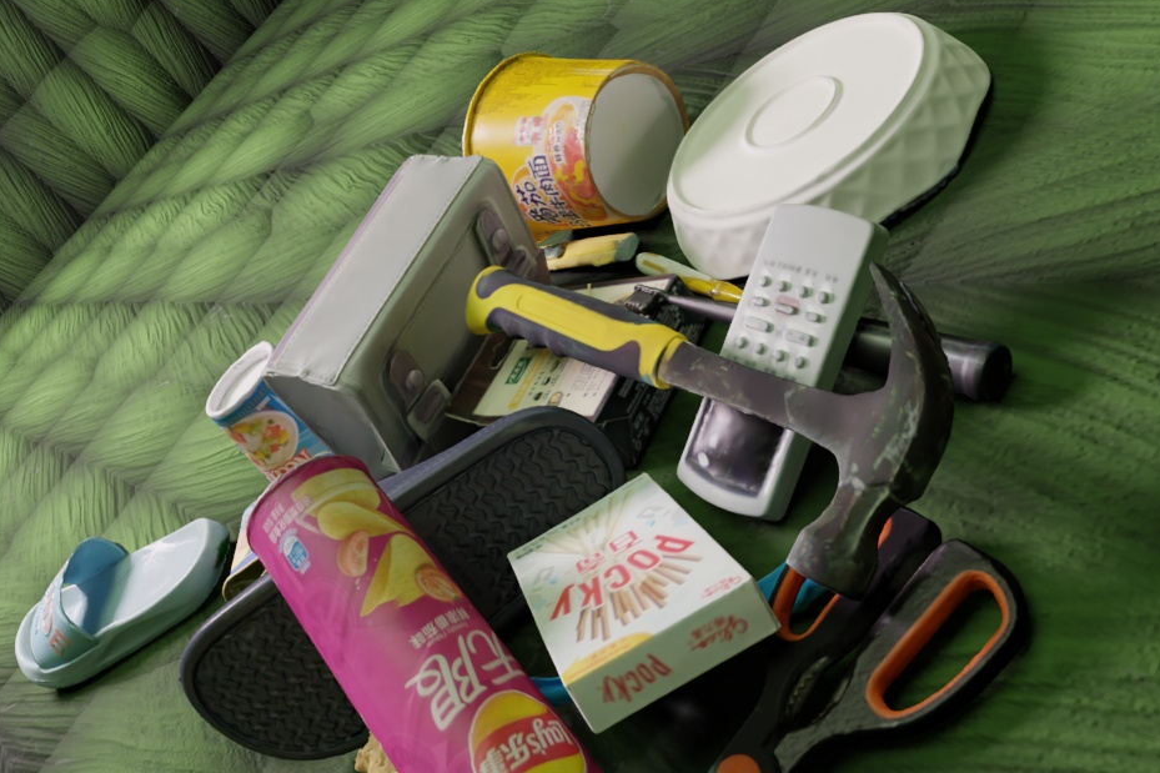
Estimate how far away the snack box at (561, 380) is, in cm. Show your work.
Opposite edges: (448, 414), (708, 322)
Physical size across the line of sight ≈ 16.6 cm
Size in the image = √((708 − 448)² + (414 − 322)²) = 276 px
Focal length ≈ 1150 px
Distance = focal length × physical size / size in the image = 1150 × 16.6 / 276 = 69.2 cm
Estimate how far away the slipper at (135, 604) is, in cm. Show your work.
Opposite edges: (16, 660), (226, 529)
Physical size across the line of sight ≈ 20.1 cm
Size in the image = √((226 − 16)² + (660 − 529)²) = 248 px
Distance = focal length × physical size / size in the image = 1150 × 20.1 / 248 = 93.2 cm
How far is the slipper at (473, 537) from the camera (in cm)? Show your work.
Opposite edges: (220, 731), (603, 432)
Physical size across the line of sight ≈ 26.9 cm
Size in the image = √((603 − 220)² + (731 − 432)²) = 486 px
Distance = focal length × physical size / size in the image = 1150 × 26.9 / 486 = 63.7 cm
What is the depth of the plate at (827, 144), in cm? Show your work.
Opposite edges: (666, 194), (990, 73)
Physical size across the line of sight ≈ 21.1 cm
Size in the image = √((990 − 666)² + (194 − 73)²) = 346 px
Distance = focal length × physical size / size in the image = 1150 × 21.1 / 346 = 70.1 cm
